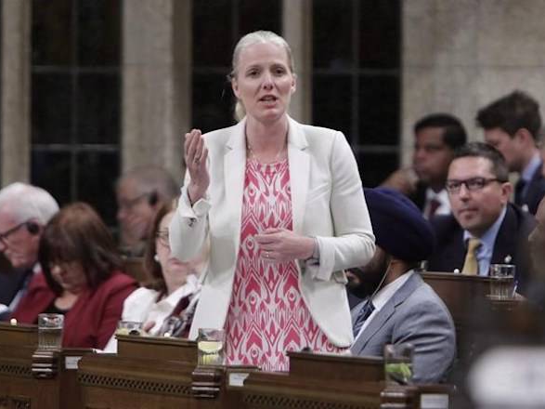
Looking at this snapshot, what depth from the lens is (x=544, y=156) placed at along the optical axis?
14251 millimetres

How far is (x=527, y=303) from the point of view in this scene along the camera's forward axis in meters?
2.19

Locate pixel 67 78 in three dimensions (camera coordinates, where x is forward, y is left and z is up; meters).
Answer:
(22.81, 1.68, 1.03)

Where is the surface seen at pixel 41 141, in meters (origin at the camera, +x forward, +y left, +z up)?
(22.97, 1.90, 0.52)

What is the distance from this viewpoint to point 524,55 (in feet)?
70.7

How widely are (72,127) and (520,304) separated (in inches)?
811

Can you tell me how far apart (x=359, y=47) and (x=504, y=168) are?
922cm

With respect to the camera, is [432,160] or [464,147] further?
[432,160]

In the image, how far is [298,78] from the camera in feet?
72.7

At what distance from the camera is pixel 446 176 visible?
17579mm

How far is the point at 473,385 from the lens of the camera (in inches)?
79.9

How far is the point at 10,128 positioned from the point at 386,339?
14.2m

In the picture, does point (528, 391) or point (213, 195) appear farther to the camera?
point (213, 195)

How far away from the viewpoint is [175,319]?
11.3 meters

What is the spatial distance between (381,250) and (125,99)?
13446 mm

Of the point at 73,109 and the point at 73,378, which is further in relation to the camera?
the point at 73,109

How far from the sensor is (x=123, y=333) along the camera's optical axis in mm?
9687

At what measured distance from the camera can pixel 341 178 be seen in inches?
335

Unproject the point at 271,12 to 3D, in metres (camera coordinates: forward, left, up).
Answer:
(22.56, 0.01, 1.55)

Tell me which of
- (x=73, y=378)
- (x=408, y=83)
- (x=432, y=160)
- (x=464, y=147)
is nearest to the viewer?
(x=73, y=378)

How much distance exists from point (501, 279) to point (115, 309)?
3.04 metres

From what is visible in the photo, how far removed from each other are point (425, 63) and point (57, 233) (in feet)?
29.0

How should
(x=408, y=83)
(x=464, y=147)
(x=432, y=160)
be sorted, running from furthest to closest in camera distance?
1. (x=408, y=83)
2. (x=432, y=160)
3. (x=464, y=147)
